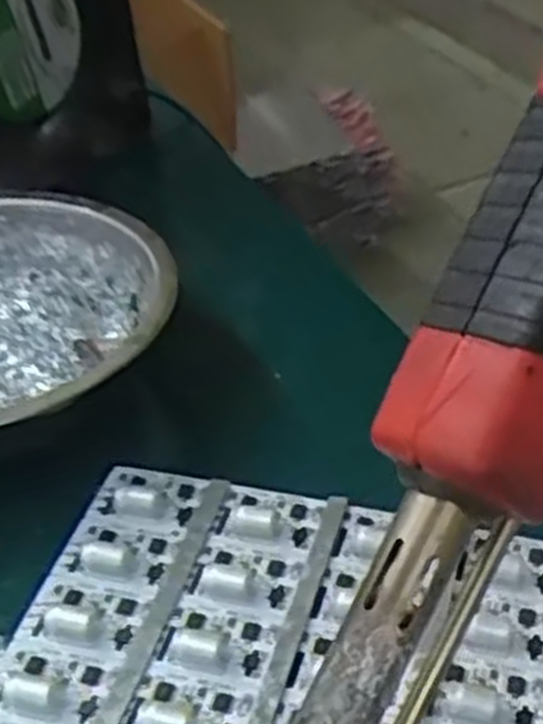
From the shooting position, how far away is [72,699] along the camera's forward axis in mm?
239

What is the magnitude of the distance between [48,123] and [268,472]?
18.8cm

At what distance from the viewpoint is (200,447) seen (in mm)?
348

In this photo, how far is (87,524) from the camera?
287 mm

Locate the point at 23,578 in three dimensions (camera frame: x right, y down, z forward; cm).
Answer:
(-7.0, 6.2, 27.7)

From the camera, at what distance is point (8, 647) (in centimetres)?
25.5

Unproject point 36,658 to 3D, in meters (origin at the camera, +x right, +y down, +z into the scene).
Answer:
(-0.061, 0.077, 0.249)

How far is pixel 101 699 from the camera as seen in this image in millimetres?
237

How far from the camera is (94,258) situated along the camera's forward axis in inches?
14.19

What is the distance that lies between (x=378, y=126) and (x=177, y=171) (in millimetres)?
1294

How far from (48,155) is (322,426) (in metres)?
0.184

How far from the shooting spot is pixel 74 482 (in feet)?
0.992

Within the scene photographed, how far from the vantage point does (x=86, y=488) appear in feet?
0.985

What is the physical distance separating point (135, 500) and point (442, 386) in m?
0.153

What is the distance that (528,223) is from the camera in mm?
155

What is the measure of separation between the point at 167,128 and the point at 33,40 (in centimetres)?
8.3

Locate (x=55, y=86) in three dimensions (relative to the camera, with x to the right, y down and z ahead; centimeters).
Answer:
(-8.7, -11.0, 43.9)
